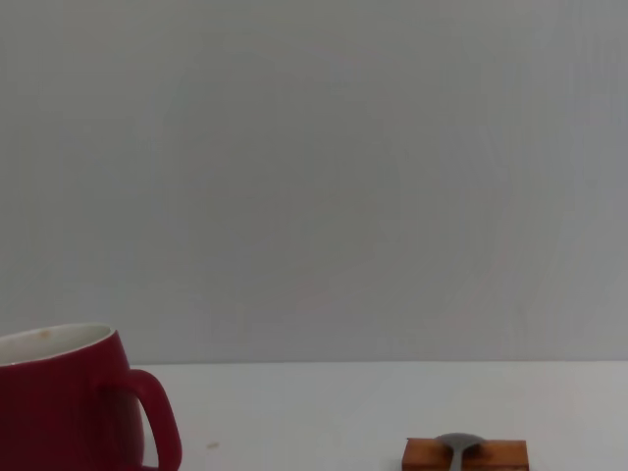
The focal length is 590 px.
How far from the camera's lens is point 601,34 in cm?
45.7

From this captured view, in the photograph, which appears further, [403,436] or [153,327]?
[153,327]

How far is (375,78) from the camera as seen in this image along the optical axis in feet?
1.609

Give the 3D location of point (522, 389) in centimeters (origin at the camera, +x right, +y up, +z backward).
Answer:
(15.5, -11.7, -45.9)

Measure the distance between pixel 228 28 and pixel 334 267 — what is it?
8.75 inches

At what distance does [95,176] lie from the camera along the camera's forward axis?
0.550 metres

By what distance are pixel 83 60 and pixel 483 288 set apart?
1.324 ft

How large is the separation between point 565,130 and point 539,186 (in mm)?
48

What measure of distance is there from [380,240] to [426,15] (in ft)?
0.612

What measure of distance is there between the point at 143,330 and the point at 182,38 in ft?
0.889

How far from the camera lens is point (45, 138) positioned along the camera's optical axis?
553 millimetres

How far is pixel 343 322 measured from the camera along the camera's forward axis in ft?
1.764

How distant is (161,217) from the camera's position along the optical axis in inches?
21.50

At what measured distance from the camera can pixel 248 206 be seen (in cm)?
53.0

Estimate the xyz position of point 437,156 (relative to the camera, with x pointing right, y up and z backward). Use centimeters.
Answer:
(9.7, 6.7, -49.6)

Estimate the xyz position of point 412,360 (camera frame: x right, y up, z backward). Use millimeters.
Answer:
(83, -111, -534)

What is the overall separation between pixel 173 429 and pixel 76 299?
307mm

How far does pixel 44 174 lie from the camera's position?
1.837ft

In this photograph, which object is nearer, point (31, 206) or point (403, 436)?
point (403, 436)

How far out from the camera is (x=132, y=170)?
542 millimetres
